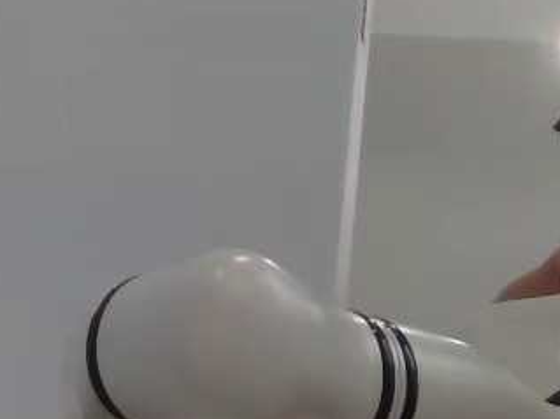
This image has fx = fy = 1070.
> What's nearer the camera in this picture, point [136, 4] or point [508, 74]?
Point [136, 4].
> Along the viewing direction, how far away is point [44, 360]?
0.865 m.
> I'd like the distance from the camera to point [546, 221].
1.930 m.
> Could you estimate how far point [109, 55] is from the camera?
0.968 m.
